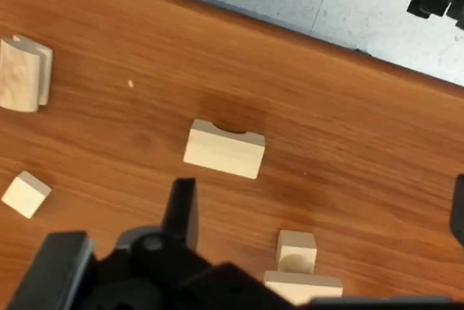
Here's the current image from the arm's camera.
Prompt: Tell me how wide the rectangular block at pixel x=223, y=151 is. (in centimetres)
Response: Around 3.3 cm across.

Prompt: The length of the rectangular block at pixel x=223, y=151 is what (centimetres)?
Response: Looks like 6.2 cm.

